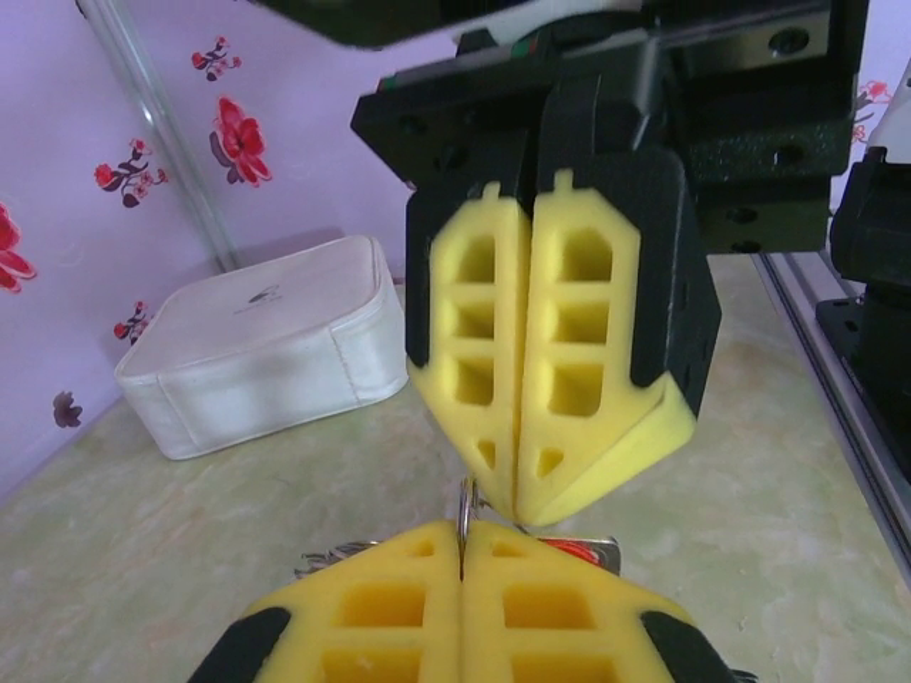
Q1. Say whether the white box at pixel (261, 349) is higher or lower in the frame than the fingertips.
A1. higher

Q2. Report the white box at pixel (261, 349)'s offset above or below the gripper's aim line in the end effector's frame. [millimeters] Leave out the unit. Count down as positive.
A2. 166

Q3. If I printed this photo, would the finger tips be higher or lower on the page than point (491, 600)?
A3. higher

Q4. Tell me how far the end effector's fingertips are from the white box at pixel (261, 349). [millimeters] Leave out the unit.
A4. 417

